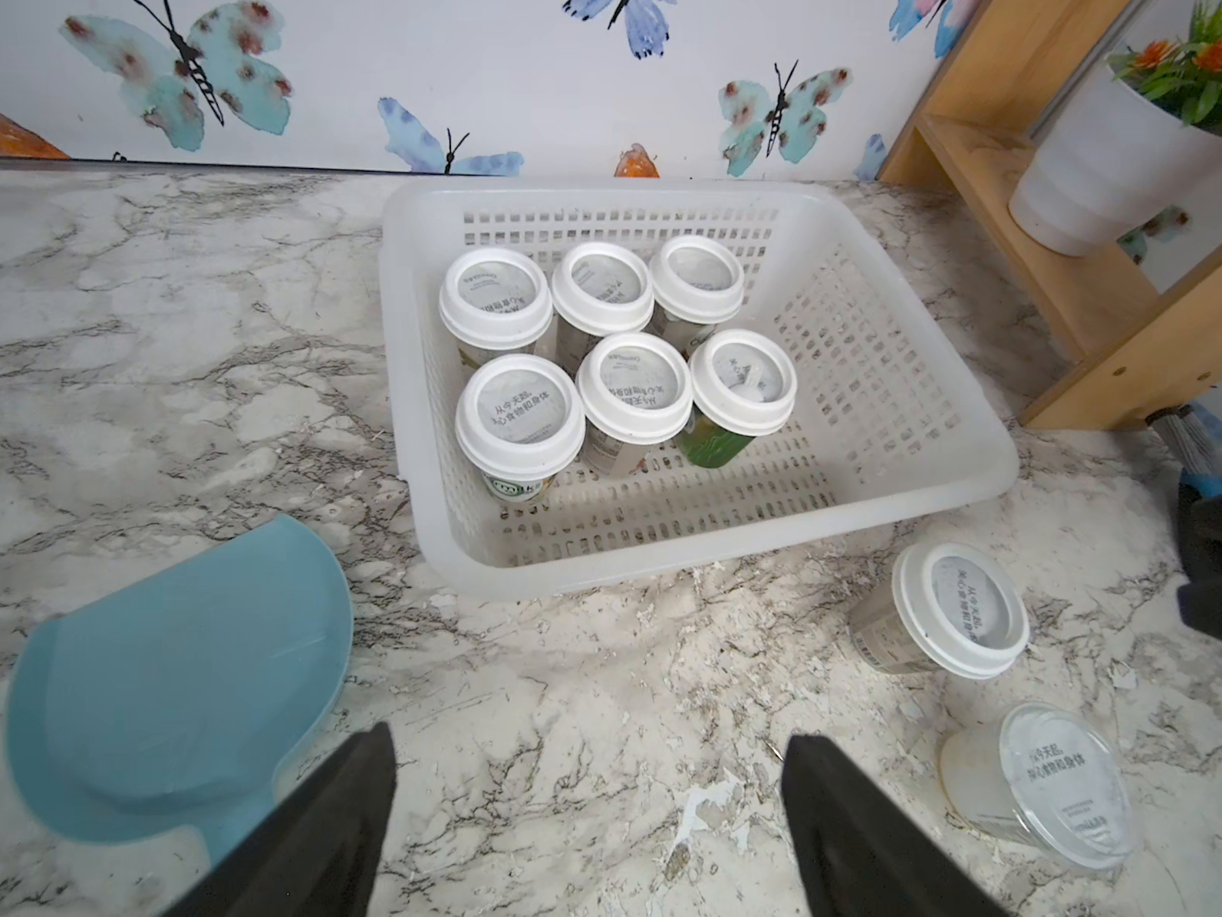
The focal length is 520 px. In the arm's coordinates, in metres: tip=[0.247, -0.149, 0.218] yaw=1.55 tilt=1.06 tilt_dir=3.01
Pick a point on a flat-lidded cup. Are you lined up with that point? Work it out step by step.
Flat-lidded cup: pixel (634, 381)
Spot straight below the gripper: (510, 804)
Offset right in the picture ≈ 0.052 m
Offset up in the picture ≈ 0.199 m
Picture right, in the arm's axes = (cos(yaw), sin(yaw)) = (cos(1.55), sin(1.55)) = (0.021, 1.000)
Picture up, in the arm's axes = (-sin(yaw), cos(yaw)) = (-1.000, 0.021)
Move = offset right × picture right + offset up × picture up = 0.052 × (0.021, 1.000) + 0.199 × (-1.000, 0.021) = (-0.198, 0.056) m
New position = tip + move = (0.247, -0.149) + (-0.198, 0.056) = (0.049, -0.093) m
Length of the move = √((-0.198)² + 0.056²) = 0.206 m
Lined up (within 0.02 m)? 0.206 ≥ 0.02, so no
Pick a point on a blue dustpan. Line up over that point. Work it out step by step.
Blue dustpan: pixel (178, 684)
Spot straight below the gripper: (510, 804)
Offset right in the picture ≈ -0.173 m
Offset up in the picture ≈ 0.047 m
Picture right, in the arm's axes = (cos(yaw), sin(yaw)) = (cos(1.55), sin(1.55)) = (0.021, 1.000)
Picture up, in the arm's axes = (-sin(yaw), cos(yaw)) = (-1.000, 0.021)
Move = offset right × picture right + offset up × picture up = -0.173 × (0.021, 1.000) + 0.047 × (-1.000, 0.021) = (-0.051, -0.172) m
New position = tip + move = (0.247, -0.149) + (-0.051, -0.172) = (0.196, -0.321) m
Length of the move = √((-0.051)² + (-0.172)²) = 0.179 m
Lined up before moving (within 0.02 m)? 0.179 ≥ 0.02, so no
